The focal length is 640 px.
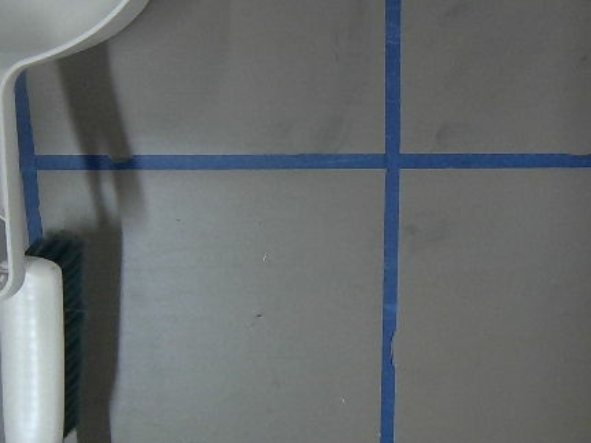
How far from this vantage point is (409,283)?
43.3 centimetres

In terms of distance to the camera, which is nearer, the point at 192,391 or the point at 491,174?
the point at 491,174

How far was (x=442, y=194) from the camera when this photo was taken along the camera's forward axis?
1.382 ft

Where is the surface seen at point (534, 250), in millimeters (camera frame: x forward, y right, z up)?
(423, 163, -20)

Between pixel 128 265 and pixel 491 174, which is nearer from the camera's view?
pixel 491 174

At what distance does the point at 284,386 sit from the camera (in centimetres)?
45.2

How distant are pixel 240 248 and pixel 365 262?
0.281 feet

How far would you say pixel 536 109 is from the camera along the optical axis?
406mm

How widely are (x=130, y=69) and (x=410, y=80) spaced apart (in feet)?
0.59

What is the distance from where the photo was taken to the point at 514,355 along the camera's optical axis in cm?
43.6

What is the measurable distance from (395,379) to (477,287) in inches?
3.45

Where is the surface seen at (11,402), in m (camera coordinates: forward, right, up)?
(0.410, -0.176, -0.113)

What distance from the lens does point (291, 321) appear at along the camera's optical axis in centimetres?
44.4

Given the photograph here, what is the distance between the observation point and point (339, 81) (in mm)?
414

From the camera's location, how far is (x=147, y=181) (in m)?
0.43

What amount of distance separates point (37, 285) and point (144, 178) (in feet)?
0.31

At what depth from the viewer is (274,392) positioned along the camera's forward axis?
454mm

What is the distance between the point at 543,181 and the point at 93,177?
0.30 metres

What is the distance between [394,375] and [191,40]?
26.4 cm

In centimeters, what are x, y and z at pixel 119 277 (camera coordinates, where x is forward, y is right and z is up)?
(44.8, -11.9, -3.9)

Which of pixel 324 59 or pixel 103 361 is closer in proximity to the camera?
pixel 324 59
